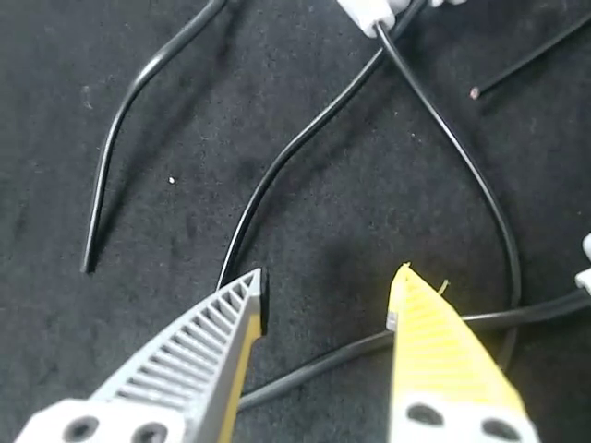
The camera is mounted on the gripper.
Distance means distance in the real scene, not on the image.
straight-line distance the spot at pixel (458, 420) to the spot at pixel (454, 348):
0.023 meters
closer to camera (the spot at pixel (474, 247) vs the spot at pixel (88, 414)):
the spot at pixel (88, 414)
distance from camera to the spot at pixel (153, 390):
0.083 meters
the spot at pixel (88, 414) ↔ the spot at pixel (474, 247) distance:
0.114 meters
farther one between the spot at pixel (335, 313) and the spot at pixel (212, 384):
the spot at pixel (335, 313)
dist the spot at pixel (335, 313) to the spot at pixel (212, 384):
0.065 meters
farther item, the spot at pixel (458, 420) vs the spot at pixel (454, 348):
the spot at pixel (454, 348)
